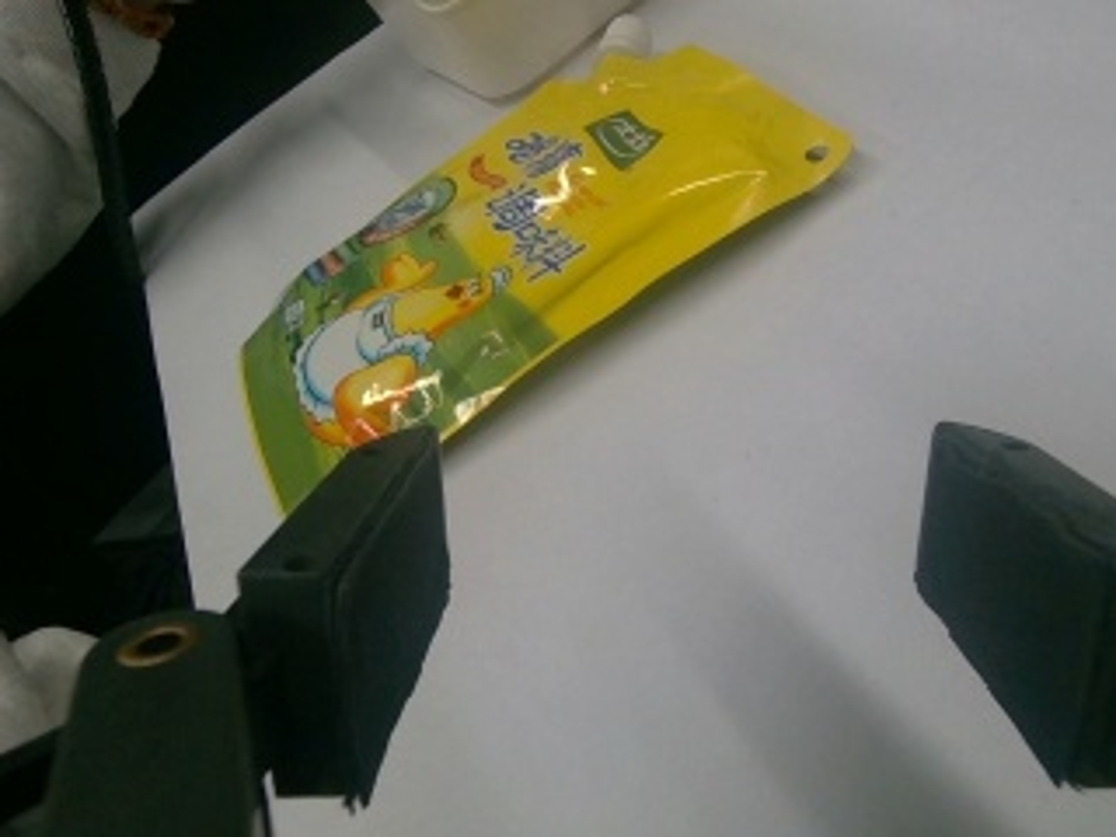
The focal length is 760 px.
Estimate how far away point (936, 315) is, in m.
0.181
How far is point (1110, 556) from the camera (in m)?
0.067
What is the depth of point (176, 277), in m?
0.404
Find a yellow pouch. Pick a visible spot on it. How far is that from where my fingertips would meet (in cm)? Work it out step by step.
Where the fingertips would meet: at (679, 476), depth ≈ 11.2 cm
Yellow pouch: at (528, 224), depth ≈ 25.1 cm
Forward = object depth - fingertip depth = 25.1 - 11.2 = 13.9 cm
Right of the fingertips ≈ -3.9 cm
Down from the fingertips ≈ -7.3 cm
Distance = √(forward² + right² + down²) = √(13.9² + (-3.9)² + (-7.3)²) = 16.2 cm
